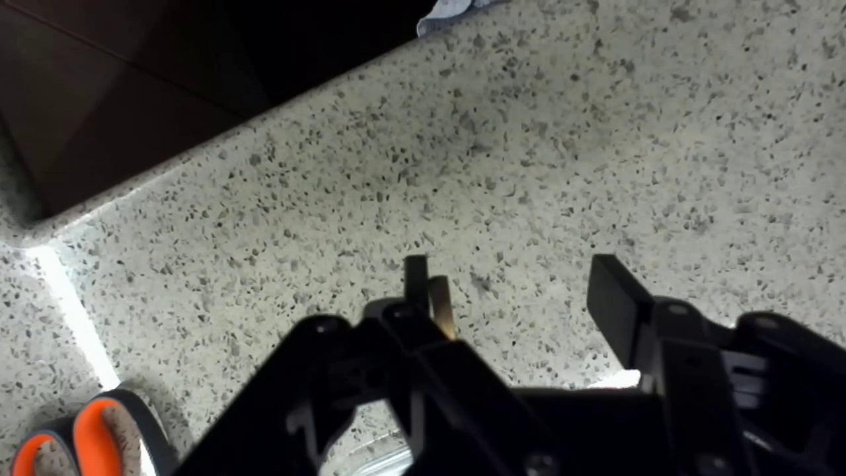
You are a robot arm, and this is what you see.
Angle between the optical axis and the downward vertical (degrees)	4°
